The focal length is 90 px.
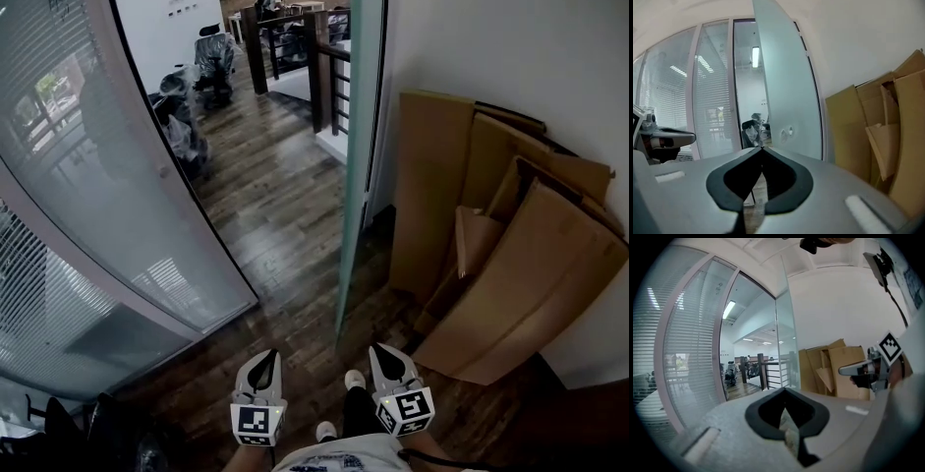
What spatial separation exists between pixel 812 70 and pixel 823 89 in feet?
0.76

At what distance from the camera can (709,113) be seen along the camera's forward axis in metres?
0.61

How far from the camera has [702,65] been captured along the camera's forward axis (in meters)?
0.54

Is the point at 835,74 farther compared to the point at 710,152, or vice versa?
the point at 835,74

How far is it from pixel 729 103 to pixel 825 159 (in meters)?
1.16

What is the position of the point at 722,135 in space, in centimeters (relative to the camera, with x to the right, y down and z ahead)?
(-47.6, 16.9, 66.0)

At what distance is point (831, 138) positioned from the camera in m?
0.91

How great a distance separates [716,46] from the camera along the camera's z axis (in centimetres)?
56.1

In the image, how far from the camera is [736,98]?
67.2cm

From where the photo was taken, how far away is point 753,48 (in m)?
1.79

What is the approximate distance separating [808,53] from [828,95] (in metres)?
0.53

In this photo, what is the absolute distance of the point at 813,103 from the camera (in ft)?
2.96

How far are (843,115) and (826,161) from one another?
613 millimetres

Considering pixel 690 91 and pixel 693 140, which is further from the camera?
pixel 690 91

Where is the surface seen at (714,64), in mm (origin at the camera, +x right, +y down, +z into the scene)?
(-591, -474, 580)

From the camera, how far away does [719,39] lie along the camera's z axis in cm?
55.9

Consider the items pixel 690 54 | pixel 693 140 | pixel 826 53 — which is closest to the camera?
pixel 693 140

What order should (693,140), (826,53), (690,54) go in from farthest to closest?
(826,53) → (690,54) → (693,140)

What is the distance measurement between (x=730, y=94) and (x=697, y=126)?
1.388 ft

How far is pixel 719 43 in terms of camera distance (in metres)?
0.57

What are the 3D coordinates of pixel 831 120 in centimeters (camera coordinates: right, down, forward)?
(45.5, 3.4, 72.4)

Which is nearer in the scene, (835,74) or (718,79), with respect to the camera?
(718,79)

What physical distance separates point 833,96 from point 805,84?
0.30 meters
